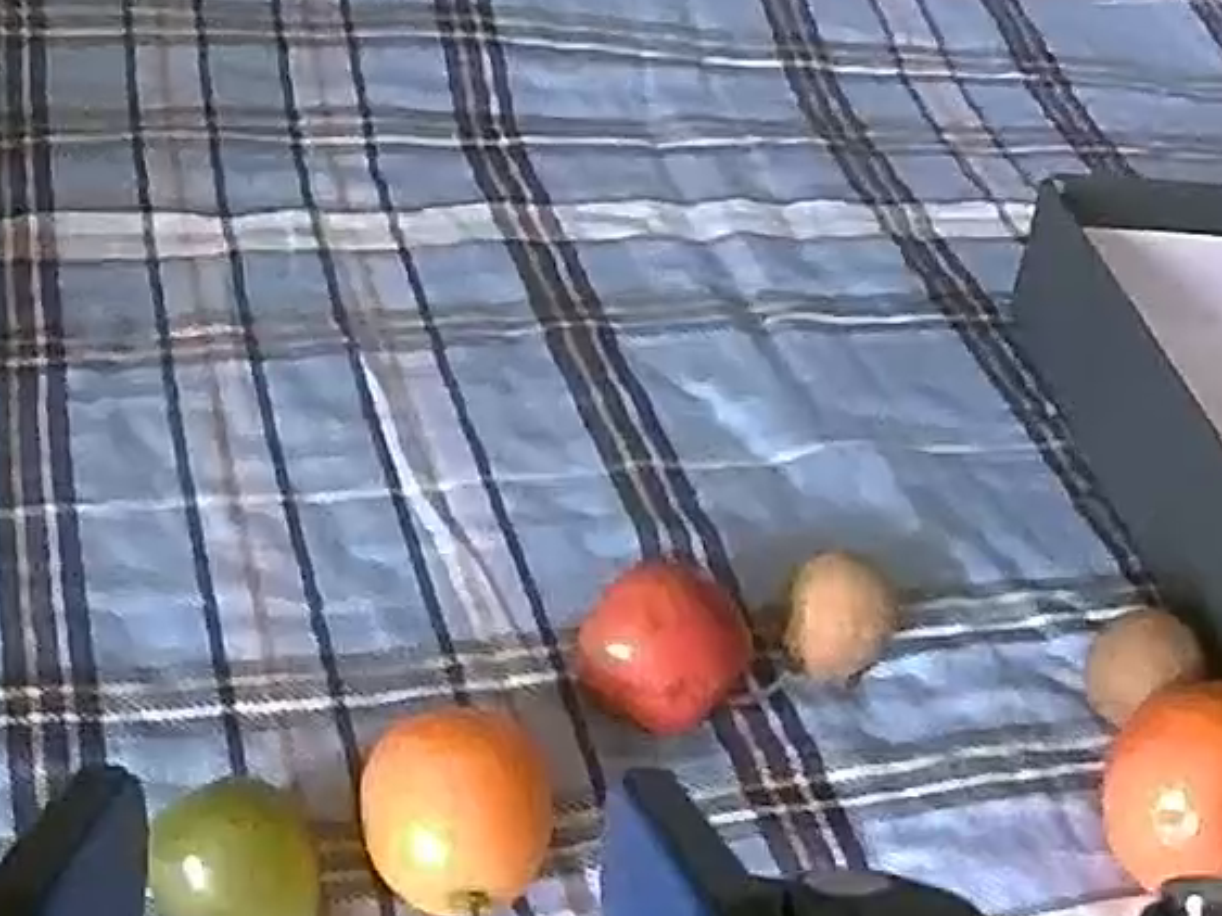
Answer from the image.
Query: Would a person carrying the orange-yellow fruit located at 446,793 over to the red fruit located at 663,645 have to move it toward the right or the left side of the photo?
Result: right
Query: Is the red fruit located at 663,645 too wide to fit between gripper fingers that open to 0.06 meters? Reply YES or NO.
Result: NO
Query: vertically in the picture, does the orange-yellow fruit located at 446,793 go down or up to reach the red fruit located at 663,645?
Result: up
